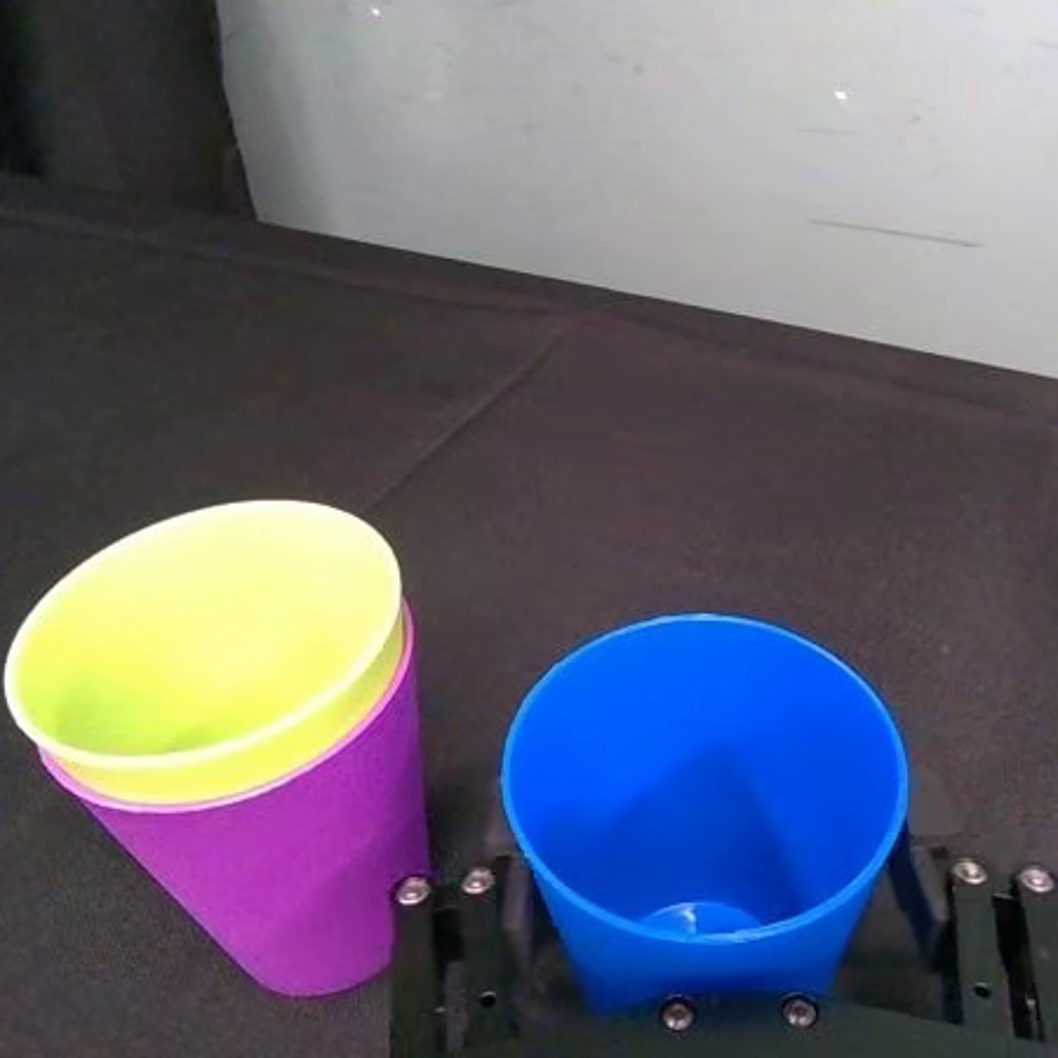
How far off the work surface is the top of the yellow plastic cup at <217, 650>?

9.4 cm

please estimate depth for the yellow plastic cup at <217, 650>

18.9 cm

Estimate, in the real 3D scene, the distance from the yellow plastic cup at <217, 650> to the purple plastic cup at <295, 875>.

5.2 cm

